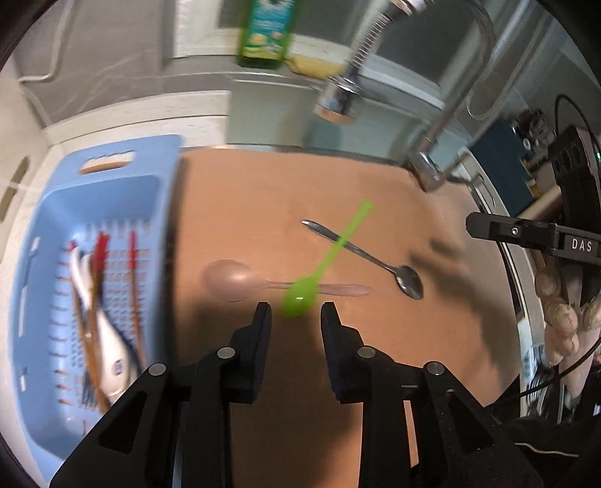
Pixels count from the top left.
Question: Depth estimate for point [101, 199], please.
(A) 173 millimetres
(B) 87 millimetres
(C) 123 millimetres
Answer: A

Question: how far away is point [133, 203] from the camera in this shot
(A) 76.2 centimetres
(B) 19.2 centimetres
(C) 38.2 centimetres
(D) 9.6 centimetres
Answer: B

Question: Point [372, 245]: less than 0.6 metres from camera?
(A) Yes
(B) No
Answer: A

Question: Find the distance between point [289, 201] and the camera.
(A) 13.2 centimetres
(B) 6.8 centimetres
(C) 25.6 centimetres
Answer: C

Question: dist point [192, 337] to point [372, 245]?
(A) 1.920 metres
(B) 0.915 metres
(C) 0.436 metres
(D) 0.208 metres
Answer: D

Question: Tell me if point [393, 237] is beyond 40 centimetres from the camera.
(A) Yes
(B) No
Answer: B

